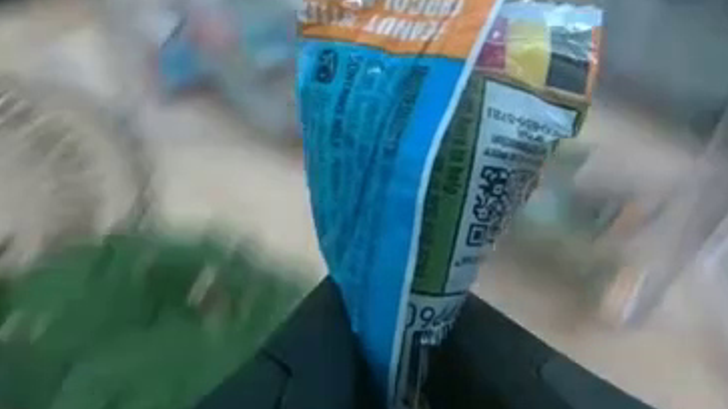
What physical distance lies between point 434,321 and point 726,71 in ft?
8.655

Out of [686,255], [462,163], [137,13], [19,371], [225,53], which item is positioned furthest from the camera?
[137,13]

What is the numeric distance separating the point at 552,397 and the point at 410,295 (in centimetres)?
1.9

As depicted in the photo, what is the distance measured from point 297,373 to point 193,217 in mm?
336

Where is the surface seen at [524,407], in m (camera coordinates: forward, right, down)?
(0.065, 0.015, 0.020)

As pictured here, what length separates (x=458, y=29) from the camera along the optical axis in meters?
0.074

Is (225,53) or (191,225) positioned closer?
(191,225)

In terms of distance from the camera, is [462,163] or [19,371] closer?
[462,163]

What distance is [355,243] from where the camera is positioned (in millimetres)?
79

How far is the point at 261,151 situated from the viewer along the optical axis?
0.442 meters

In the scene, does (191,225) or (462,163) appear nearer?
(462,163)

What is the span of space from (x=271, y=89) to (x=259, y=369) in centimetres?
44.1

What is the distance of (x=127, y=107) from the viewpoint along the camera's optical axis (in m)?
0.473

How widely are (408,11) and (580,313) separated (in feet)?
0.988

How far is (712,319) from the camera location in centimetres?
34.8

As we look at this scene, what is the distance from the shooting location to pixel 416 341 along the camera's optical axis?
0.258 feet

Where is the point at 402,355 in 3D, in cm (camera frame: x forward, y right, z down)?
(7.9, 0.4, 1.8)

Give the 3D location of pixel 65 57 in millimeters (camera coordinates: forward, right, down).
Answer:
(527, -250, -123)

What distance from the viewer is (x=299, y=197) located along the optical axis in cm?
40.8

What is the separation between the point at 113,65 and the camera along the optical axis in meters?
0.518

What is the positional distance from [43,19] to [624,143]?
0.504 m

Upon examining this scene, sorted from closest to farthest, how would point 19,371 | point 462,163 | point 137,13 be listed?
point 462,163, point 19,371, point 137,13

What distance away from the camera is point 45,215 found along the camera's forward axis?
373 millimetres
